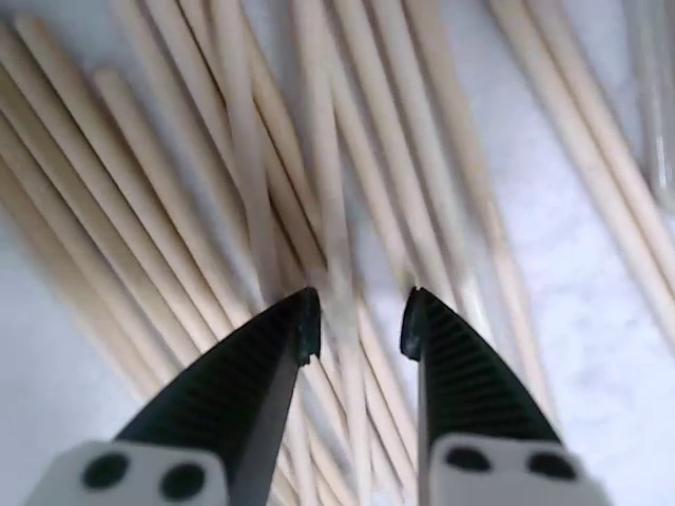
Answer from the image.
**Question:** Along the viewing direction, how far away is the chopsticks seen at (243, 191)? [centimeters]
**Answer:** It's 12.3 cm away.

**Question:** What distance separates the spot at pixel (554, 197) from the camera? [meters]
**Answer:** It's 0.129 m away.

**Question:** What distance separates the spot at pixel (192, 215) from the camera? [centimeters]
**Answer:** 12.6 cm from the camera.

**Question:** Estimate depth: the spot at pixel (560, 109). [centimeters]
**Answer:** 11.7 cm, roughly.

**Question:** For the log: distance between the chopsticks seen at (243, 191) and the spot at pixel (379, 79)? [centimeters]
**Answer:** About 4.4 cm apart.

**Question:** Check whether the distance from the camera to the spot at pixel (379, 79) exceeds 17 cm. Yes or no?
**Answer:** no

